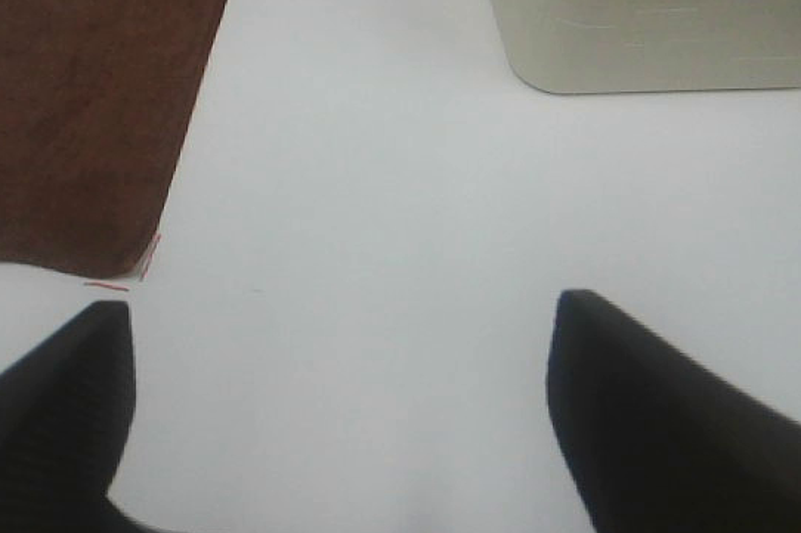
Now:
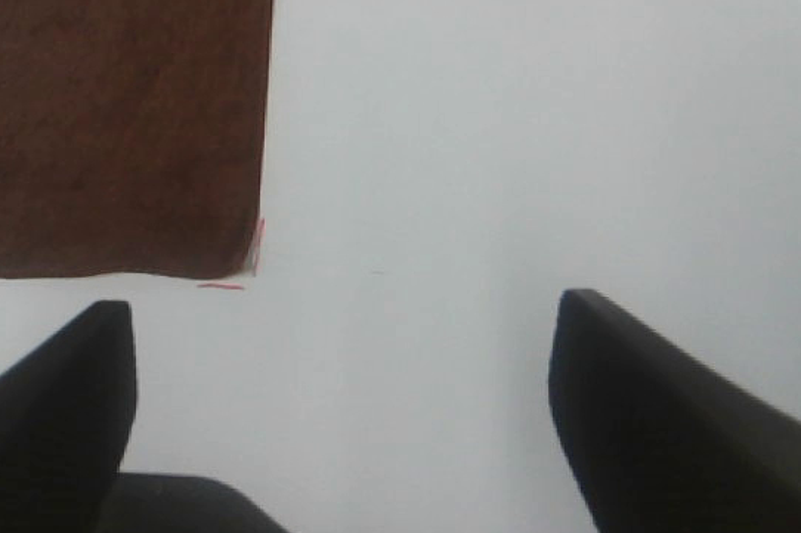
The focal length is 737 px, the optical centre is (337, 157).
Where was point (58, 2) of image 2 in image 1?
[8, 33]
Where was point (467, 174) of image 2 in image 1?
[350, 222]
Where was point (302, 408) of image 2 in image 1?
[165, 402]
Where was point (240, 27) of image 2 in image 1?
[172, 79]
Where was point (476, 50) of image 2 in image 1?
[371, 129]
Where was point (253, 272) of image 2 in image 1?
[141, 277]
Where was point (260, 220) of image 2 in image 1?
[157, 235]
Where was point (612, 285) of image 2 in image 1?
[459, 324]
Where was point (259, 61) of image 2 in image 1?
[183, 108]
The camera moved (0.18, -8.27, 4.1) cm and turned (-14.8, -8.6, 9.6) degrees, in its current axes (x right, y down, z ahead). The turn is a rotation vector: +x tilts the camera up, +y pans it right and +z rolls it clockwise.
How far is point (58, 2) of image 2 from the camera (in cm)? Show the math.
Same point in image 1: (8, 33)
Lens distortion: small
With the camera's turn undone = (8, 33) rotated by (14.8, 8.6, -9.6) degrees = (84, -112)
Shift in y = -112 - 2 = -114 px
Pixels from centre = -112 - 157 = -269 px
Depth = (focal length · move down - pixels from centre · move ahead) / shift = (737 · (-8.27) - (-269) · 4.1) / (-114) = (-6094.99 - (-1102.9)) / (-114) = -4992.09 / (-114) = 43.8 cm
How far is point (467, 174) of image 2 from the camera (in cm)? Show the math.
Same point in image 1: (350, 222)
Lens distortion: small
With the camera's turn undone = (350, 222) rotated by (14.8, 8.6, -9.6) degrees = (457, 18)
Shift in y = 18 - 174 = -156 px
Pixels from centre = 18 - 157 = -139 px
Depth = (focal length · move down - pixels from centre · move ahead) / shift = (737 · (-8.27) - (-139) · 4.1) / (-156) = (-6094.99 - (-569.9)) / (-156) = -5525.09 / (-156) = 35.4 cm
